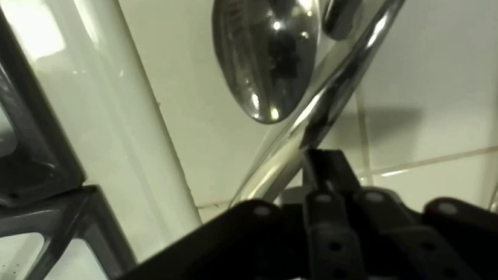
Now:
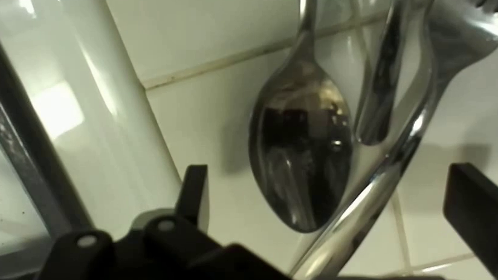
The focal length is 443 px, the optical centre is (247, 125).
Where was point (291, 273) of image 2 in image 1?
[253, 172]
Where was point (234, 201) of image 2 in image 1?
[198, 94]
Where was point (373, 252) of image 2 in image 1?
hidden
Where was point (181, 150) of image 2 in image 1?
[143, 36]
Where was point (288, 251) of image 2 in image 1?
[251, 149]
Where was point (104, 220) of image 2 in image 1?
[65, 109]
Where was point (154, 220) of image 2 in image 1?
on the gripper
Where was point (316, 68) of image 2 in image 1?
out of view
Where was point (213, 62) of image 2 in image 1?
out of view
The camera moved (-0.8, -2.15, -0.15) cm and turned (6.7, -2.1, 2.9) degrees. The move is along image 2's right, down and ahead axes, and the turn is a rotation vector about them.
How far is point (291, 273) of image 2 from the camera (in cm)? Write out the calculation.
Same point in image 1: (253, 172)
Lens distortion: small
Without the rotation = (253, 172) rotated by (-6.7, 2.1, -2.9) degrees = (273, 225)
Shift in y = 225 - 273 = -48 px
Pixels from centre = 225 - 125 = 100 px
Depth = (focal length * move down - pixels from centre * move ahead) / shift = (443 * (-2.15) - 100 * (-0.15)) / (-48) = (-952.45 - (-15)) / (-48) = -937.45 / (-48) = 19.5 cm
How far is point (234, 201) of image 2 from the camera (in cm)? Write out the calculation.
Same point in image 1: (198, 94)
Lens distortion: small
Without the rotation = (198, 94) rotated by (-6.7, 2.1, -2.9) degrees = (214, 148)
Shift in y = 148 - 201 = -53 px
Pixels from centre = 148 - 125 = 23 px
Depth = (focal length * move down - pixels from centre * move ahead) / shift = (443 * (-2.15) - 23 * (-0.15)) / (-53) = (-952.45 - (-3.45)) / (-53) = -949 / (-53) = 17.9 cm
